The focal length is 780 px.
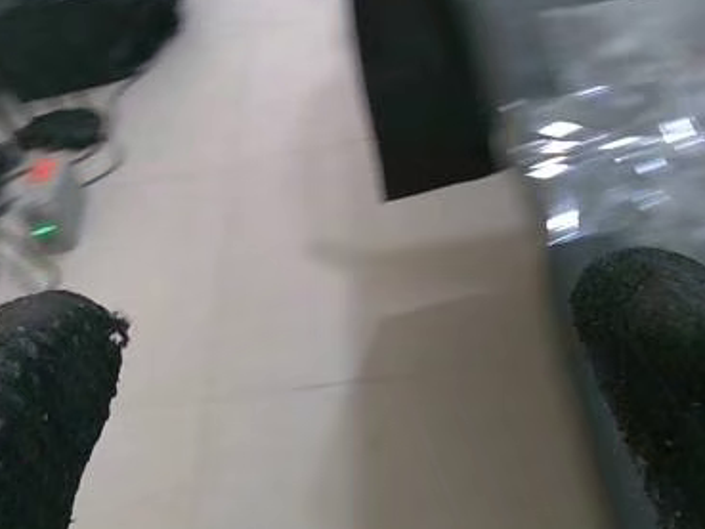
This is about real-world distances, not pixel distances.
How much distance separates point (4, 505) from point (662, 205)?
159 mm

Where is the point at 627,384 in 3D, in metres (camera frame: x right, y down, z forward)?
(0.031, 0.014, 0.092)

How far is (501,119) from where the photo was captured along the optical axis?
228mm

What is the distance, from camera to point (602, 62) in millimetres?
233

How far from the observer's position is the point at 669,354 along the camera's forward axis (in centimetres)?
8.4

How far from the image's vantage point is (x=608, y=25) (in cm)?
24.7

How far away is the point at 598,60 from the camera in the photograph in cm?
23.4

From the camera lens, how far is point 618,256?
100 millimetres

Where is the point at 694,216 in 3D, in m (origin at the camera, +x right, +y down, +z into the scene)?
(0.075, -0.010, 0.181)

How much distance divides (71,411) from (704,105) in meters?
0.182

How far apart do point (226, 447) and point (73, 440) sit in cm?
98.5

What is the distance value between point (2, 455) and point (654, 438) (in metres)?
0.066

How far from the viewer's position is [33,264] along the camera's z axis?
1.386 m

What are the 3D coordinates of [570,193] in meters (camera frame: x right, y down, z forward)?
(0.052, -0.017, 0.195)

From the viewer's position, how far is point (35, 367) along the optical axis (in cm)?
7.6

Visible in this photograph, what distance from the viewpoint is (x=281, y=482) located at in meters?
0.979
